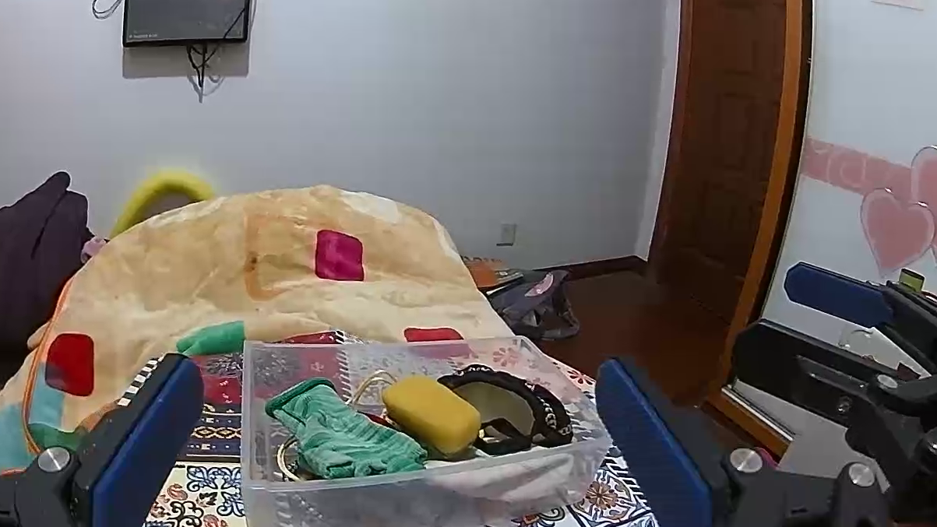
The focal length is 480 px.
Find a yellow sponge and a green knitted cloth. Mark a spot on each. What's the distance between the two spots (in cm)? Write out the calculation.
Yellow sponge: pixel (430, 415), depth ≈ 29.3 cm
Green knitted cloth: pixel (350, 437), depth ≈ 29.1 cm
Gap across the image ≈ 5.4 cm
Depth gap = 29.3 - 29.1 = 0.2 cm
Total distance = √(gap across the image² + depth gap²) = √(5.4² + 0.2²) = 5.4 cm
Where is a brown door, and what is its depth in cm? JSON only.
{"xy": [728, 94], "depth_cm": 168.4}
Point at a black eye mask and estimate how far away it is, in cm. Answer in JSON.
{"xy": [510, 409], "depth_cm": 33.0}
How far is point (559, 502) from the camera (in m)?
0.30
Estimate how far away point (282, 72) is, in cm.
145.6
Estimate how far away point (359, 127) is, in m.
1.61
